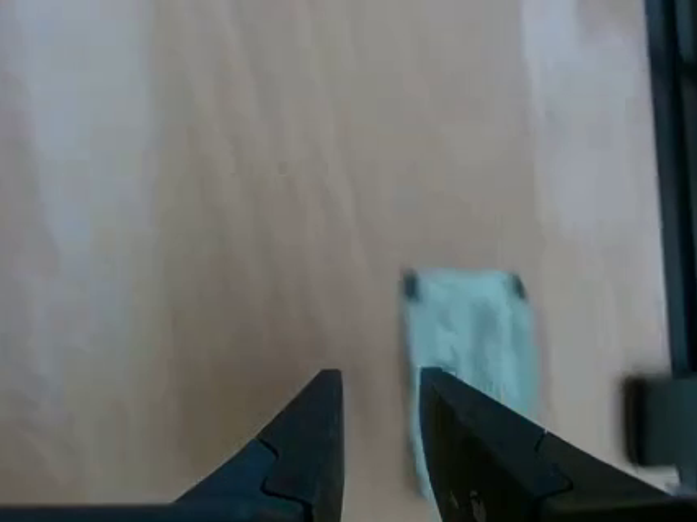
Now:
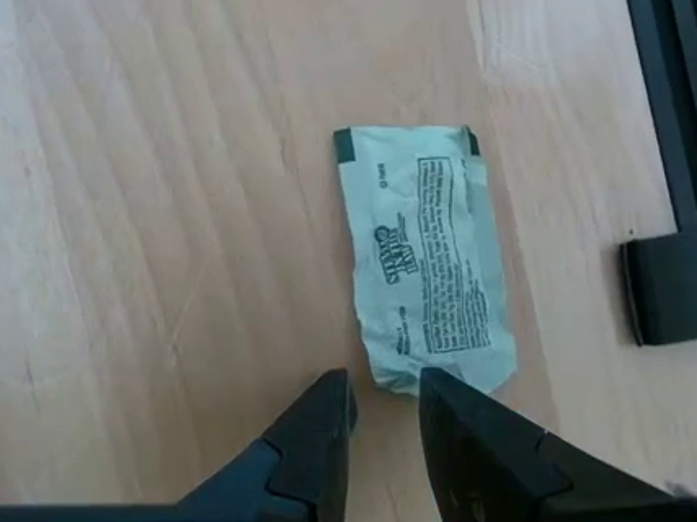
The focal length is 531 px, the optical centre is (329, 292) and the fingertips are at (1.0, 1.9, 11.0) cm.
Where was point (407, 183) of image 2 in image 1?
[462, 322]
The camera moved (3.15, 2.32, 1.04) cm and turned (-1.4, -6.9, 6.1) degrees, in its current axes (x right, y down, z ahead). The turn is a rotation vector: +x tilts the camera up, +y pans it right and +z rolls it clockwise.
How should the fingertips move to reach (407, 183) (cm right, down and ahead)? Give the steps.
Match in image 1: (462, 322)
Lens distortion: small
Without the rotation = (462, 322) rotated by (1.4, 6.9, -6.1) degrees = (534, 292)
Parallax in x = 534 − 407 = 127 px
Pixels from centre = 534 − 329 = 205 px
Depth = (focal length × move right − pixels from centre × move ahead) ÷ parallax = (531 × 3.15 − 205 × 1.04) ÷ 127 = (1672.65 − 213.2) ÷ 127 = 1459.45 ÷ 127 = 11.5 cm
Right of the camera = (x − centre x) × depth ÷ focal length = (407 − 329) × 11.5 ÷ 531 = 1.7 cm
Down from the camera = (y − centre y) × depth ÷ focal length = (183 − 292) × 11.5 ÷ 531 = -2.4 cm
Offset = (right, down, depth) − fingertips = (1.7, -2.4, 11.5) − (1.0, 1.9, 11.0) = (0.7, -4.3, 0.5) cm
Between the fingers? no
